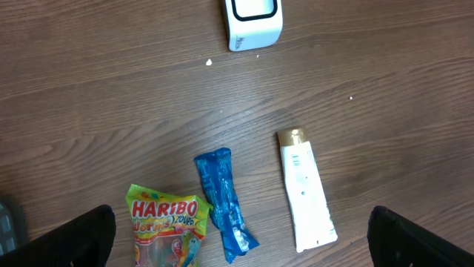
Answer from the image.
1. To center the gripper on the packet at x=168, y=215, go left or right?
left
2. How far are you from the white tube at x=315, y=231? Measure from the fingertips. I need it in cm.
37.0
3. I'm the arm. In my wrist camera, how far is the white scanner above or below where I'm pointing? I need it in cm.
up 7.3
4. How far must you still advance to be level with the packet at x=168, y=215? I need it in cm.
20.1
5. Looking at this frame, should the TCP go left to align with the white scanner? Reply YES or NO.
NO
6. Compute the distance along the gripper's forward axis from the finger tips to the white scanner. I need it in cm.
34.7
